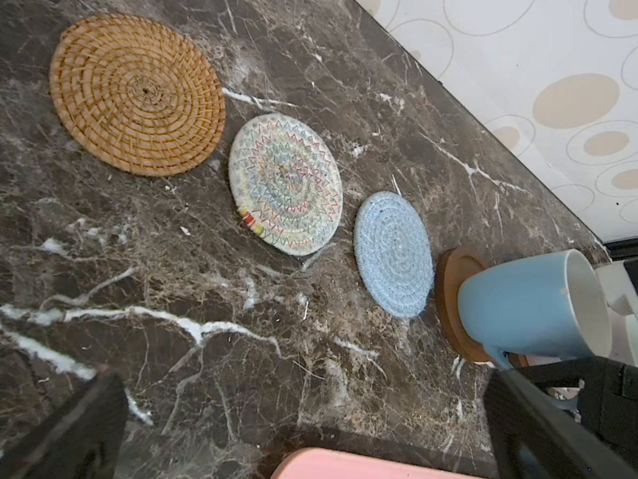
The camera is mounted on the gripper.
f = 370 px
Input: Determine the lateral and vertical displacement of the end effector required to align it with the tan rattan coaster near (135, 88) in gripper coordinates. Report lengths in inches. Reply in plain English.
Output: The sideways and vertical offset from the gripper's axis to the tan rattan coaster near (135, 88) is 4.2 inches left and 1.4 inches up.
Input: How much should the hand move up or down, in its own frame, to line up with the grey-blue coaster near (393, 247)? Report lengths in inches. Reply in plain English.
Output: The gripper's vertical error to the grey-blue coaster near (393, 247), expressed in its own frame, is 4.4 inches down.
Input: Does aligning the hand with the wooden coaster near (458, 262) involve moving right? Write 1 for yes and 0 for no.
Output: 1
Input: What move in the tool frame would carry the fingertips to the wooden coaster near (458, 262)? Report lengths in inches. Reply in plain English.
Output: Measured from the fingertips in the gripper frame, the wooden coaster near (458, 262) lies 6.5 inches right, 6.1 inches down and 9.8 inches forward.
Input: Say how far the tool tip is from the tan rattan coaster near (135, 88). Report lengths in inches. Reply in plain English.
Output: From the fingertips, the distance to the tan rattan coaster near (135, 88) comes to 8.2 inches.
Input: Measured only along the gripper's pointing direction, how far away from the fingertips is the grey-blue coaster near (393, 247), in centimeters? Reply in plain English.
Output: Along where the gripper points, the separation between its tips and the grey-blue coaster near (393, 247) is 21.7 centimeters.
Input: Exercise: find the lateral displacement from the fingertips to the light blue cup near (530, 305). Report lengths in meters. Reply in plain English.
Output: The sideways correction needed to align the end effector with the light blue cup near (530, 305) is 0.189 meters right.
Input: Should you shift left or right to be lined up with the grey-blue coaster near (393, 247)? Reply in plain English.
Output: To bring the tool in line with the grey-blue coaster near (393, 247), nudge it right.
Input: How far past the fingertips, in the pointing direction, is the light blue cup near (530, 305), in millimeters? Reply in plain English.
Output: Looking down the gripper's axis, the fingertips are behind the light blue cup near (530, 305) by 167 millimeters.
